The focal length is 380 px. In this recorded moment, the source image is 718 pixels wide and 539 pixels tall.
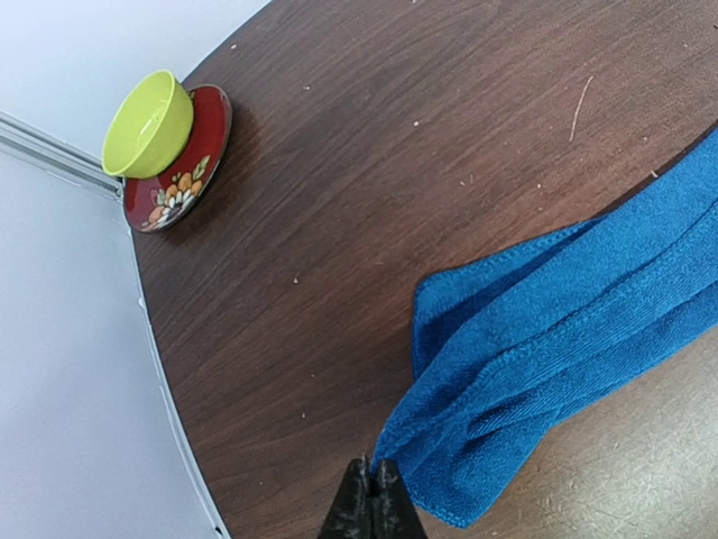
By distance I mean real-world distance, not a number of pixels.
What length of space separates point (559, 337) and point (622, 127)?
13.3 centimetres

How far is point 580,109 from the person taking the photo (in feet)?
0.625

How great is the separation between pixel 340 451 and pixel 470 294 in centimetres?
11.8

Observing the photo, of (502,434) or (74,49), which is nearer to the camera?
(502,434)

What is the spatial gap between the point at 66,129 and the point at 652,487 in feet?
2.072

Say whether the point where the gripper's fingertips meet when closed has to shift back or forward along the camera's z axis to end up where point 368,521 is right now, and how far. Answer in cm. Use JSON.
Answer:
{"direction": "back", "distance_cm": 2.6}

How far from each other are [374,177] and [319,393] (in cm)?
13.9

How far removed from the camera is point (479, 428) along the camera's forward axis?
0.559 ft

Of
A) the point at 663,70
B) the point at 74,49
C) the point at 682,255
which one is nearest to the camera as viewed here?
the point at 682,255

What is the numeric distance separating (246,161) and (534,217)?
22.4cm

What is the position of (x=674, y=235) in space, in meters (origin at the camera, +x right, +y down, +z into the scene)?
(0.157, -0.023, 0.149)

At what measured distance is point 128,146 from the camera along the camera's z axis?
32.2cm

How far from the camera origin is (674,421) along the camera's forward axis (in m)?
0.138

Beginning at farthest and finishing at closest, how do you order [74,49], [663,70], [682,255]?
[74,49]
[663,70]
[682,255]

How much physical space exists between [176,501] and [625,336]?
0.350 meters

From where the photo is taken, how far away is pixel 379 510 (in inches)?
2.76

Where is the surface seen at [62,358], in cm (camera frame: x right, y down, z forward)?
(-26.8, 6.8, 25.1)

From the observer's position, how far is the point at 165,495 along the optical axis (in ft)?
0.836

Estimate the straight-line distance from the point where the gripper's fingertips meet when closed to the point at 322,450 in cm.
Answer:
13.2

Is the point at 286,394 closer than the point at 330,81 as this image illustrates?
Yes

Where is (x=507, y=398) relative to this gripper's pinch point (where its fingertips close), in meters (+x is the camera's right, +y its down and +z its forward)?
(0.067, 0.004, 0.077)

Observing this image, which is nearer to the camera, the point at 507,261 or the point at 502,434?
the point at 502,434

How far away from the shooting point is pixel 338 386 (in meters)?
0.217

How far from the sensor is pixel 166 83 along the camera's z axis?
30.2 centimetres

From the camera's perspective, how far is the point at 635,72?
0.584ft

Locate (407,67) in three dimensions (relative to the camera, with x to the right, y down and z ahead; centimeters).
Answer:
(2.9, -15.6, 24.7)

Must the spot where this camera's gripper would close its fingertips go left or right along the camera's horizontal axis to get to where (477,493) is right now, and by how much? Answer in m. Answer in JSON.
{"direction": "right", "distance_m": 0.053}
